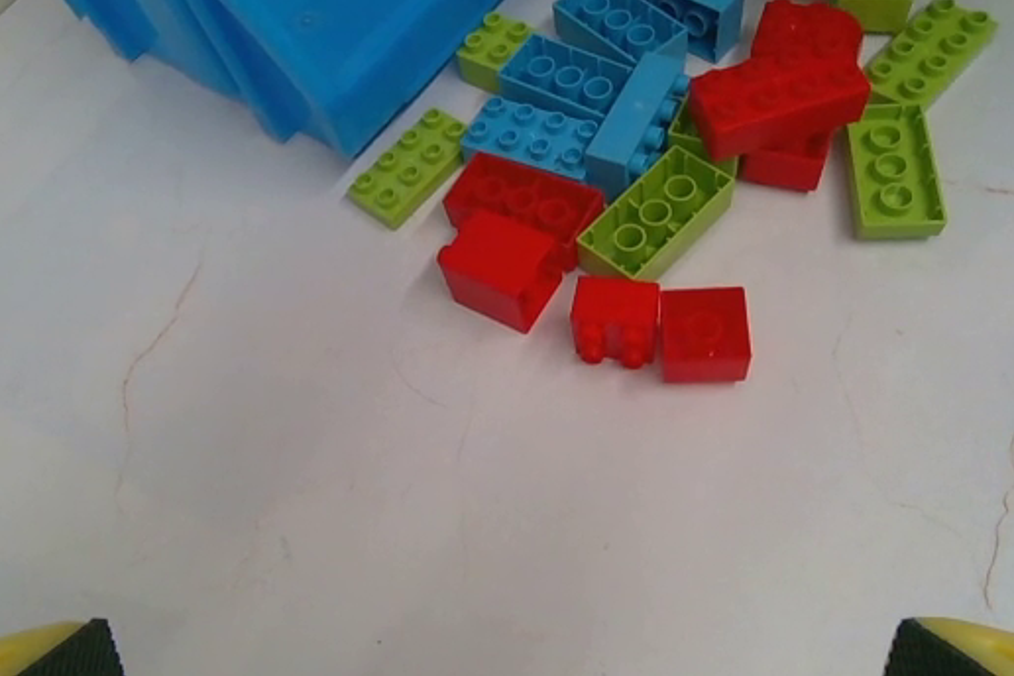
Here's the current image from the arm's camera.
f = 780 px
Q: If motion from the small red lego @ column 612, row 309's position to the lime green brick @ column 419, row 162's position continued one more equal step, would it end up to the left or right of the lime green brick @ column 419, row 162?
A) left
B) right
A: A)
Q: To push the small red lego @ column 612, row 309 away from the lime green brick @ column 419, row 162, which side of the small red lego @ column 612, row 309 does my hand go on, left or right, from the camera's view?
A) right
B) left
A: B)
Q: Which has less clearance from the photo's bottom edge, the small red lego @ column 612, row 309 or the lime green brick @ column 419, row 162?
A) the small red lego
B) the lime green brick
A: A)
